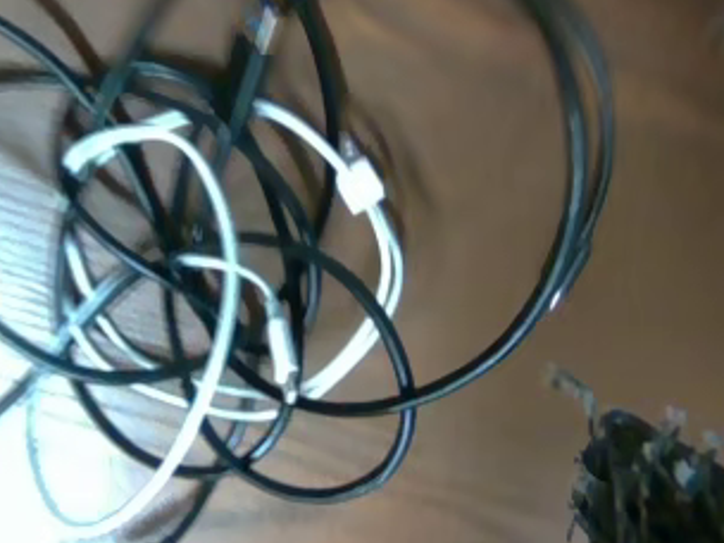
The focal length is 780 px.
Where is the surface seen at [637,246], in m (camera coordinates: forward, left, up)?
(0.324, -0.105, 0.011)

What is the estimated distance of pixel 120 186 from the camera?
261mm

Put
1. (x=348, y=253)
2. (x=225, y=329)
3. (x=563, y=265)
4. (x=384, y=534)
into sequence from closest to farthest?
1. (x=225, y=329)
2. (x=348, y=253)
3. (x=563, y=265)
4. (x=384, y=534)

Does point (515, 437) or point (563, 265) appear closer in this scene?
point (563, 265)

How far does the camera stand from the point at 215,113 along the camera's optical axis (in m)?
0.257

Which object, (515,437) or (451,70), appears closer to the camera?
(451,70)

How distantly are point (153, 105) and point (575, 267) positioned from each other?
17.1cm

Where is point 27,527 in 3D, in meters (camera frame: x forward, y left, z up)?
(0.291, 0.130, -0.101)

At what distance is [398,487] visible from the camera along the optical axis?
32.9 centimetres

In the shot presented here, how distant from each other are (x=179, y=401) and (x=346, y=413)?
0.064 metres

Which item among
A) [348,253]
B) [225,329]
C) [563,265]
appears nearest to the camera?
[225,329]

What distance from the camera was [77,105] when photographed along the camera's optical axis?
24.9cm

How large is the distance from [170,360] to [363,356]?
7.4 cm

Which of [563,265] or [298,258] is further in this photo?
[563,265]

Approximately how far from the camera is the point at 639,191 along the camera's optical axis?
0.317 metres

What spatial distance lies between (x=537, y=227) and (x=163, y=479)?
0.554ft

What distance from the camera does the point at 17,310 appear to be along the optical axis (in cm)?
26.5

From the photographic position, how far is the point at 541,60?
0.951 feet

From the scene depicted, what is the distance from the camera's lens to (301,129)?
26.3cm

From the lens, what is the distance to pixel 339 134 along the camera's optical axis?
10.78 inches

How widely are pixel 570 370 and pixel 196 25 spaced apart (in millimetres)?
201

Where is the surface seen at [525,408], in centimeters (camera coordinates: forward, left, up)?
(33.3, -6.4, -5.5)

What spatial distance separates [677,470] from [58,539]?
269mm
